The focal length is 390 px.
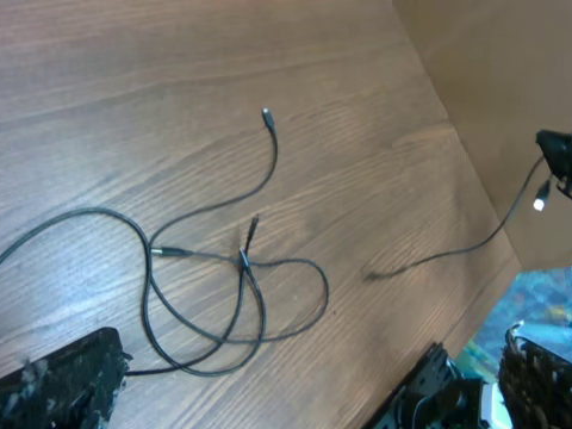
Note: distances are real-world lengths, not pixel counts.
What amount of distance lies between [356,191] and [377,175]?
6.9 cm

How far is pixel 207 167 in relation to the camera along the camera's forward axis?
565mm

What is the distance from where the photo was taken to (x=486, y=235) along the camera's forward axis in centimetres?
89.1

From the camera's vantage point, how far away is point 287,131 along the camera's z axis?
2.151 ft

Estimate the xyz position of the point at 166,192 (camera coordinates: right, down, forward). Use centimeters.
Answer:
(-15.7, -2.9, 52.4)

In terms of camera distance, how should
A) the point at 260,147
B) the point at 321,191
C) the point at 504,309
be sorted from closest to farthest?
the point at 260,147 → the point at 321,191 → the point at 504,309

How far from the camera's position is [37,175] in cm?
45.5

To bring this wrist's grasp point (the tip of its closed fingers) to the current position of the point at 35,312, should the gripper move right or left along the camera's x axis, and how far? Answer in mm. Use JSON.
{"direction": "left", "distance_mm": 267}

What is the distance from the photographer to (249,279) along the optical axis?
553 millimetres

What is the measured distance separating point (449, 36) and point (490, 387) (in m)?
0.749

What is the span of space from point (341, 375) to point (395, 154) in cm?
44.5

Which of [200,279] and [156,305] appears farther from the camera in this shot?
[200,279]

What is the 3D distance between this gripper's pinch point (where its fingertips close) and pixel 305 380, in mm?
506

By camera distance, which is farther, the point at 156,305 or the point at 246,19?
the point at 246,19

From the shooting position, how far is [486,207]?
921 millimetres

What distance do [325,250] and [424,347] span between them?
27.3 cm

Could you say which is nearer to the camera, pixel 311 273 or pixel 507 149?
pixel 311 273

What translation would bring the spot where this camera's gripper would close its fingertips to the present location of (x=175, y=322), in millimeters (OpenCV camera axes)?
(-142, 99, 394)

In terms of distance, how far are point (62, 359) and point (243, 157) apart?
53.3cm

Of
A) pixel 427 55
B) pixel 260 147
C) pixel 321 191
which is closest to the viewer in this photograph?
pixel 260 147

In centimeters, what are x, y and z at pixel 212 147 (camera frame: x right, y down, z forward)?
(-10.6, -9.8, 57.7)

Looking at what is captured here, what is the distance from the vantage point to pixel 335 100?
736 millimetres

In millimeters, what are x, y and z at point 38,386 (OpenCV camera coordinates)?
(-43, 30, 71)

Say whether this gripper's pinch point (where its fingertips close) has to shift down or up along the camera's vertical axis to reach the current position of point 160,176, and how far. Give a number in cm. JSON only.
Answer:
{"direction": "up", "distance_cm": 8.4}

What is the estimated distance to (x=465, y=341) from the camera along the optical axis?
2.482 ft

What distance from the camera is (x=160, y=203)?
517 mm

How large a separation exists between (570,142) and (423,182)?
11.08 inches
